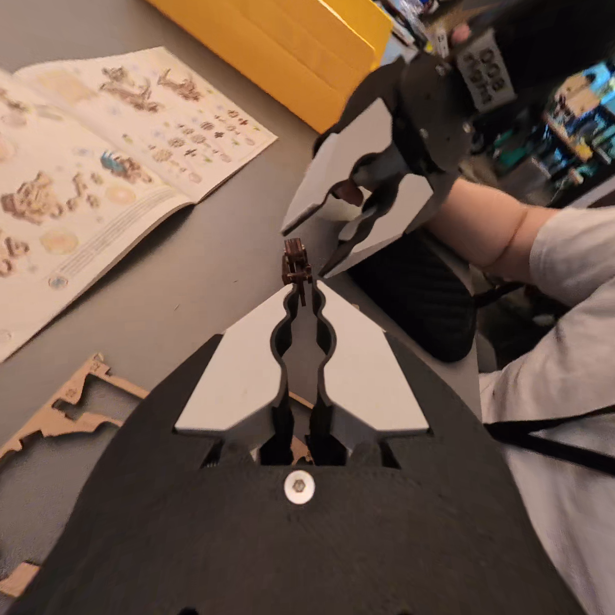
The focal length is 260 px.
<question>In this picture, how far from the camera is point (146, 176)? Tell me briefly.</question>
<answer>183 millimetres from the camera.</answer>
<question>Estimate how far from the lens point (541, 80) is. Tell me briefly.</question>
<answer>Looks like 140 millimetres.</answer>
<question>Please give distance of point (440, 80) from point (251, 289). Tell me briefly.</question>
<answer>Estimated: 192 millimetres.</answer>
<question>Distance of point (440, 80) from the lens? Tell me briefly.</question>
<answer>Estimated at 172 millimetres.</answer>
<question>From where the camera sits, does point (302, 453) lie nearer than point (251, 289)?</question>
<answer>Yes</answer>
